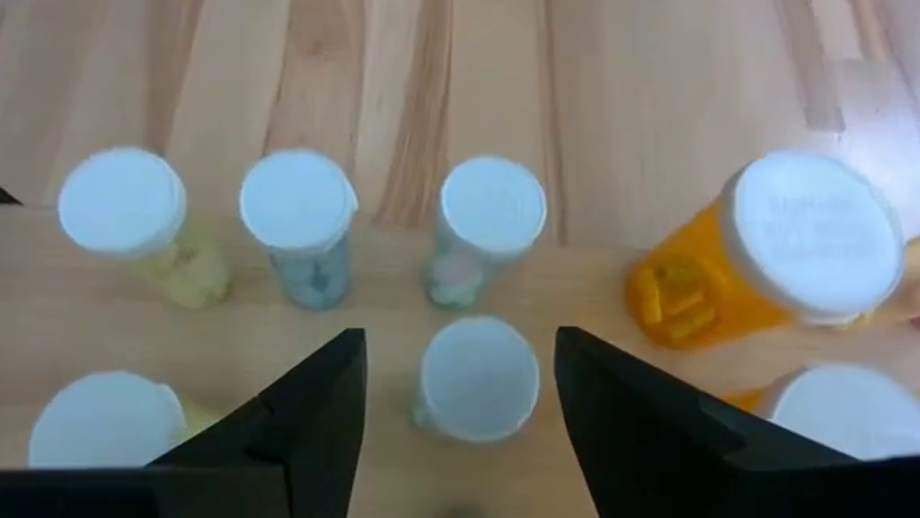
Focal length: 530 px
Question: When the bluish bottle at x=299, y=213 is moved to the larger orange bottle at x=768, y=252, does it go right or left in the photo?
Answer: right

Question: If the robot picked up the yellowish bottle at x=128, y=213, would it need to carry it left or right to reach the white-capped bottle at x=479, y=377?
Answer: right

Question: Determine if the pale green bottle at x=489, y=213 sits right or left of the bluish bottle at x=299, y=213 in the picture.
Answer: right

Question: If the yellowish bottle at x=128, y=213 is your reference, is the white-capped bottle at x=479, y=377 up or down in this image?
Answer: down

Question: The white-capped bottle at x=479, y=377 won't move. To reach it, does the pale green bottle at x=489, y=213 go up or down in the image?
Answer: down

